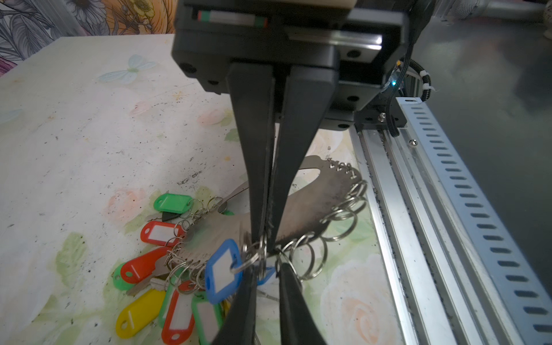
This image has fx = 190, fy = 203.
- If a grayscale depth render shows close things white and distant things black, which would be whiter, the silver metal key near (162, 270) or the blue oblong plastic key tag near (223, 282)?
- The blue oblong plastic key tag
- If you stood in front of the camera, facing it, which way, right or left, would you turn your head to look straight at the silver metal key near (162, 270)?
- Right
